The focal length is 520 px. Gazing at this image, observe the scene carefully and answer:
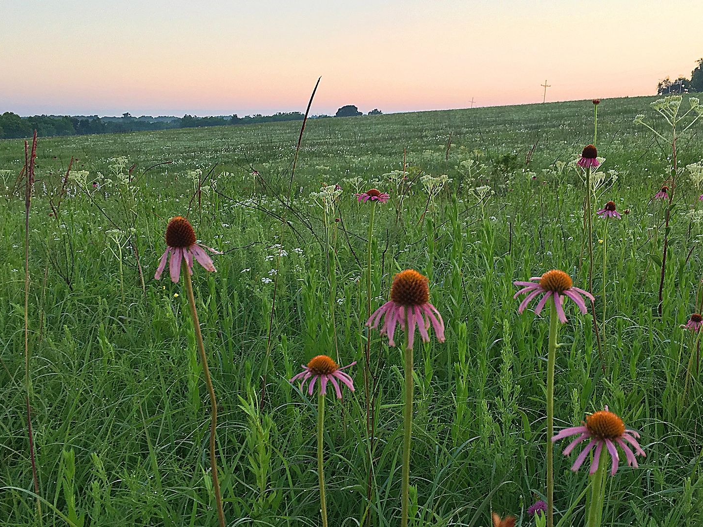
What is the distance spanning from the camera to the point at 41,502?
5.47 feet

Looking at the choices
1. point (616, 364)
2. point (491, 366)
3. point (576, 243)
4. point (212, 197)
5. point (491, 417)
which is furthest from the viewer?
point (212, 197)

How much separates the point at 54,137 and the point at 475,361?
48783 mm

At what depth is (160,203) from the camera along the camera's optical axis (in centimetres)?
634

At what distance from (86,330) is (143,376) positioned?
77 centimetres

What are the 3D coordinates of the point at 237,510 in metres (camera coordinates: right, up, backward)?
(-0.33, -0.72, -1.53)

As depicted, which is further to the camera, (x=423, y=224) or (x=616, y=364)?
(x=423, y=224)

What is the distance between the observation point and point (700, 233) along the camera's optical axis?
3.97 metres

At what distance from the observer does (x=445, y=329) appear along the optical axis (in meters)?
2.58

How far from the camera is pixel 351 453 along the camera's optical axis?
1.83 m

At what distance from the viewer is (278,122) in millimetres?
57403

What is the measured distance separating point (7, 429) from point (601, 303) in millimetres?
2891

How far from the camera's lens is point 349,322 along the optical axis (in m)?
2.39

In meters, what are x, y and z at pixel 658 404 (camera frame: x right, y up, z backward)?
(1.24, -0.57, -2.00)

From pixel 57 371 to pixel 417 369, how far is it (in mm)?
1485

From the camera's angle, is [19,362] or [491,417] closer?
[491,417]

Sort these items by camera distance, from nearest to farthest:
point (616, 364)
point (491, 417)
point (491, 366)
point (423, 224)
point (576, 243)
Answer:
1. point (491, 417)
2. point (616, 364)
3. point (491, 366)
4. point (576, 243)
5. point (423, 224)

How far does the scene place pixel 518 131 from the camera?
23.2m

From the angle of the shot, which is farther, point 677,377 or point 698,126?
point 698,126

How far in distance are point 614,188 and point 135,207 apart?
17.5 feet

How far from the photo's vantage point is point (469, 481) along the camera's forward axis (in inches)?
66.0

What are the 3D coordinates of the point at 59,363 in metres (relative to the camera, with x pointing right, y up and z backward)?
(-1.26, -0.44, -2.35)

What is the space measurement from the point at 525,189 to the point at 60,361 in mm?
4983
